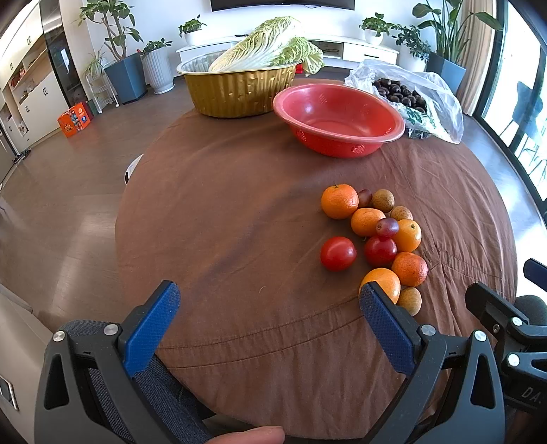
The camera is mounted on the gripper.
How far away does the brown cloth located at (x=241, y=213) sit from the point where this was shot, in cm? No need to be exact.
Around 24 cm.

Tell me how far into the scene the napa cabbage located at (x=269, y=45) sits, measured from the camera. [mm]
Approximately 285 mm.

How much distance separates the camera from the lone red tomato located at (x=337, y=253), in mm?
About 181 mm.

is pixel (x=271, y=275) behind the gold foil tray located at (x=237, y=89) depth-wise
no

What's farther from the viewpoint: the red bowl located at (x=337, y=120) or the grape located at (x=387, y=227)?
Looks like the red bowl.

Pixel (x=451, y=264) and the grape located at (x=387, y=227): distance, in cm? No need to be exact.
Straight line: 12 cm.

